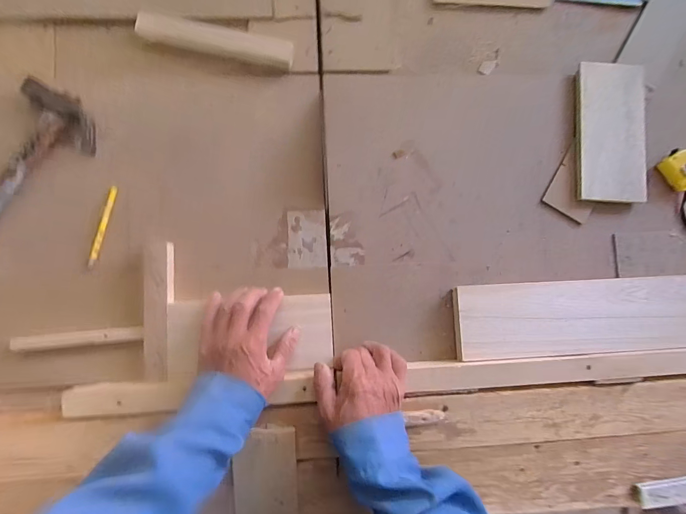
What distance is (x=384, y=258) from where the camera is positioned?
1.630ft

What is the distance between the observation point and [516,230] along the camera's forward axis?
0.501 m

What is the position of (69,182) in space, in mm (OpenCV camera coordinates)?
(-375, -102, 472)

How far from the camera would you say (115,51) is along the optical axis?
0.486m

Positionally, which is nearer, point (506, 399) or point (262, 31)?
point (506, 399)

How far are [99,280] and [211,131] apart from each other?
0.262m

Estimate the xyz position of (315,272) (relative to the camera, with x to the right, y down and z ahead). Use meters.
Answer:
(-0.039, 0.022, 0.487)

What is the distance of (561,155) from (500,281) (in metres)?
0.207

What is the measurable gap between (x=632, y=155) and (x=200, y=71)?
2.030 feet

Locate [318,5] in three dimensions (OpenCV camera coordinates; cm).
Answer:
(-3.6, -36.9, 50.6)

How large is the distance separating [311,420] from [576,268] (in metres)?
0.424

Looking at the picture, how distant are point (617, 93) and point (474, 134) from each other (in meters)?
0.196

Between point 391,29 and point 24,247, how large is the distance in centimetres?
60.1

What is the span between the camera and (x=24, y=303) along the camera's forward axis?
1.540 ft

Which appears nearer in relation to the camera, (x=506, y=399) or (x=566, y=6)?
(x=506, y=399)

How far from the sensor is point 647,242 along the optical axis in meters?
0.490

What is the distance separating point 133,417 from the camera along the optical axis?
0.435 metres

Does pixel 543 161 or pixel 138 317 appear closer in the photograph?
pixel 138 317

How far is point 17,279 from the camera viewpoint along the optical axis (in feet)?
1.534

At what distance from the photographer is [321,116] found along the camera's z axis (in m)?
0.503

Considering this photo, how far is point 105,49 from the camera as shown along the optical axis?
0.485 metres
